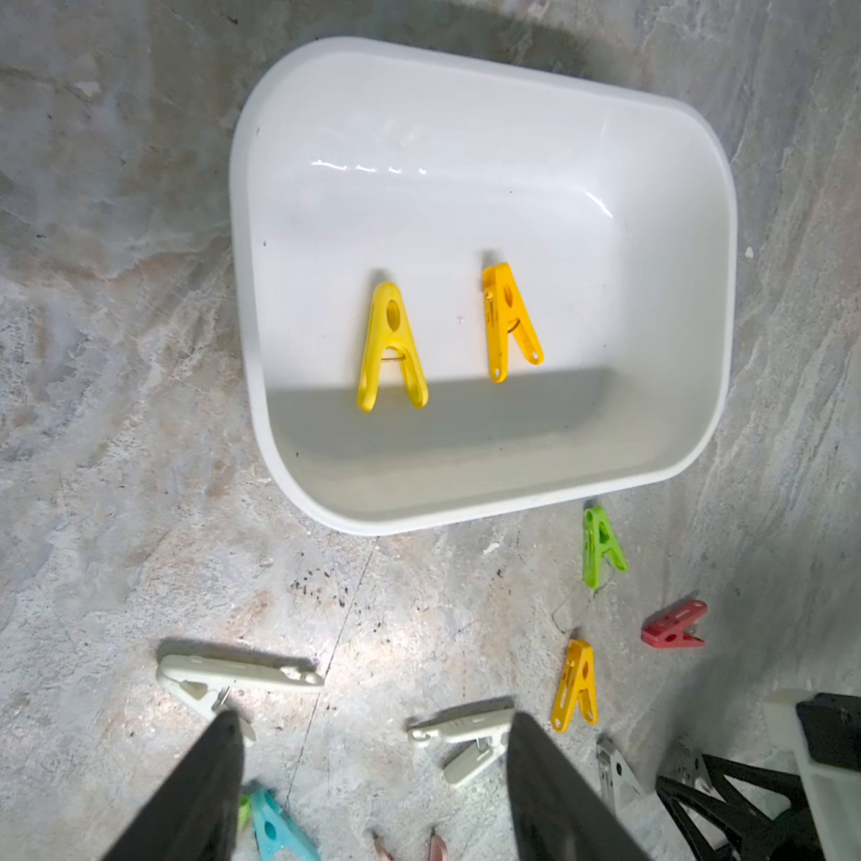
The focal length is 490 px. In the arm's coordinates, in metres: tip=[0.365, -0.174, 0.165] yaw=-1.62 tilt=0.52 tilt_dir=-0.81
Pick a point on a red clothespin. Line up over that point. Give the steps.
Red clothespin: pixel (673, 625)
Going straight down, the gripper lands at: (255, 529)
Gap right in the picture ≈ 0.284 m
Gap up in the picture ≈ -0.090 m
Picture right, in the arm's axes = (cos(yaw), sin(yaw)) = (cos(-1.62), sin(-1.62)) = (-0.049, -0.999)
Picture up, in the arm's axes = (-sin(yaw), cos(yaw)) = (0.999, -0.049)
Move = gap right × picture right + gap up × picture up = 0.284 × (-0.049, -0.999) + (-0.090) × (0.999, -0.049) = (-0.104, -0.279) m
New position = tip + move = (0.365, -0.174) + (-0.104, -0.279) = (0.261, -0.453) m
Distance to move = √((-0.104)² + (-0.279)²) = 0.298 m
Lined up to begin with (within 0.02 m)? 0.298 ≥ 0.02, so no
